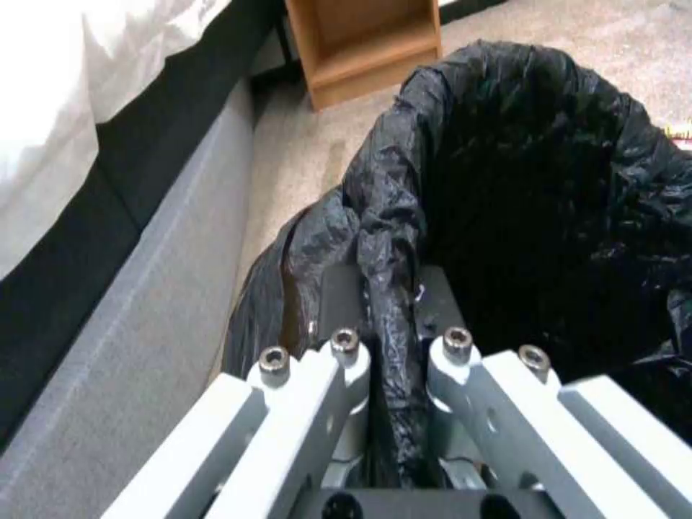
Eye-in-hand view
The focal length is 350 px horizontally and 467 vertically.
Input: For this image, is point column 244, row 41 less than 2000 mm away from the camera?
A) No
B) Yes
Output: B)
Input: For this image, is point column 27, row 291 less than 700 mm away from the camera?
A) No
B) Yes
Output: B)
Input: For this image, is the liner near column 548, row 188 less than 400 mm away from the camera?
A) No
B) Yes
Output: B)
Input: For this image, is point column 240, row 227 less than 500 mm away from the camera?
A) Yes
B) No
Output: B)
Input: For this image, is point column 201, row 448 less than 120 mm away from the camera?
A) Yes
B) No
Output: A)
